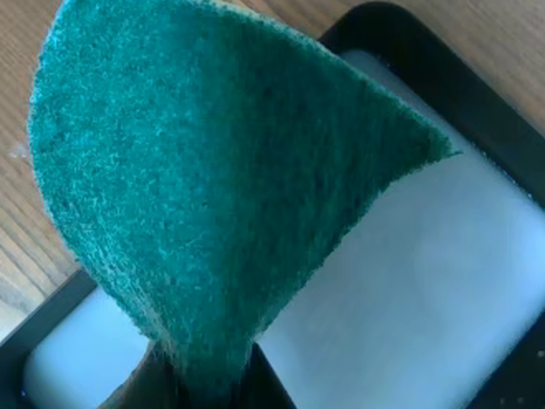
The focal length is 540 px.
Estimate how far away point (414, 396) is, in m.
0.26
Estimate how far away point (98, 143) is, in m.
0.08
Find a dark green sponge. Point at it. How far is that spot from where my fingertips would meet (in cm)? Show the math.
Where the fingertips would meet: pixel (200, 369), depth ≈ 9.5 cm
Dark green sponge: pixel (222, 144), depth ≈ 7.9 cm
Ahead = object depth - fingertip depth = 7.9 - 9.5 = -1.6 cm
Right of the fingertips ≈ 0.3 cm
Down from the fingertips ≈ -3.9 cm
Distance = √(ahead² + right² + down²) = √((-1.6)² + 0.3² + (-3.9)²) = 4.2 cm
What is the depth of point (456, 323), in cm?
27.0
